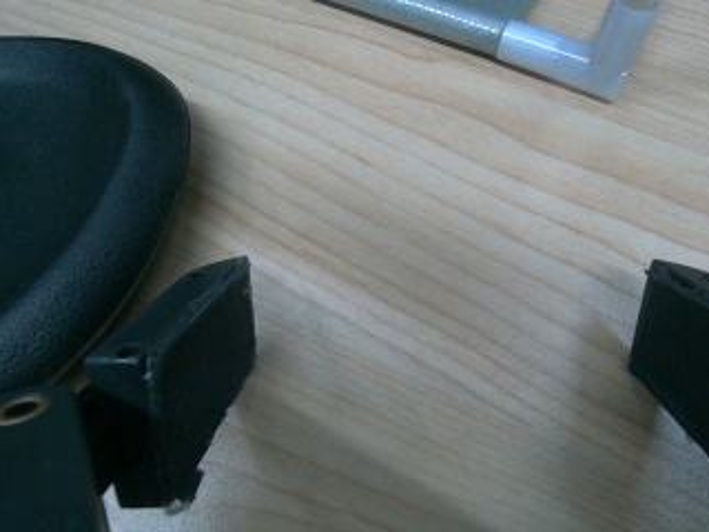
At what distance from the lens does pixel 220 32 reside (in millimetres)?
156

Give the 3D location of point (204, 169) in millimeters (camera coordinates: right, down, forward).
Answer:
(-39, -25, 130)

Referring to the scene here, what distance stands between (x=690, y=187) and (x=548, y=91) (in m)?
0.047

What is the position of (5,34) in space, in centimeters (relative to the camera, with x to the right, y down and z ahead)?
(-11.0, -7.4, 16.2)

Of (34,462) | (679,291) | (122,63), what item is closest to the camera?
(34,462)

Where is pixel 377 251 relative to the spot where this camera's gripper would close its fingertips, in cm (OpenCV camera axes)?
(-1.3, -1.0, 0.4)

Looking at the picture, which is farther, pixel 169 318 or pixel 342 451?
pixel 342 451

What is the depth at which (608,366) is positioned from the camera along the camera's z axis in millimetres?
98

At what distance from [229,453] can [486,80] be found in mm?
119

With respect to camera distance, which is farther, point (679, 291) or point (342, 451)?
point (342, 451)

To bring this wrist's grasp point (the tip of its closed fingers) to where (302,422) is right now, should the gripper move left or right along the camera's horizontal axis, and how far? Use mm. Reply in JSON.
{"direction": "left", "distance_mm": 29}

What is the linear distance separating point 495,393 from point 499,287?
24mm

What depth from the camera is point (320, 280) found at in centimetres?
11.3

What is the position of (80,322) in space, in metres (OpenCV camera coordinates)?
(-0.048, 0.010, 0.090)

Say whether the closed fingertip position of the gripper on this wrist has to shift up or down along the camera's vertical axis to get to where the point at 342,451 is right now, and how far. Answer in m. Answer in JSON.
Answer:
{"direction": "down", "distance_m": 0.030}

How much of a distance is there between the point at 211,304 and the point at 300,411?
36mm

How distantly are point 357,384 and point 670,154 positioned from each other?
103mm

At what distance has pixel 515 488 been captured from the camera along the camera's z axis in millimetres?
89

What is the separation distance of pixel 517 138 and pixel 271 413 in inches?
3.68

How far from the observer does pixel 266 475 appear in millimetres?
94

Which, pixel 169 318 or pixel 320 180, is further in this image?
pixel 320 180

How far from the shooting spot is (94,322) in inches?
3.58

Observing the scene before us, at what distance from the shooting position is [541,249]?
112mm

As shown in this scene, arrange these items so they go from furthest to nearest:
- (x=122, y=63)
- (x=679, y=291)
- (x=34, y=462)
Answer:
1. (x=122, y=63)
2. (x=679, y=291)
3. (x=34, y=462)

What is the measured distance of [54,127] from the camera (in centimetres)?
11.3

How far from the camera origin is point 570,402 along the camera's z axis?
0.314ft

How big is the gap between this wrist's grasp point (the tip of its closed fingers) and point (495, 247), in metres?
0.019
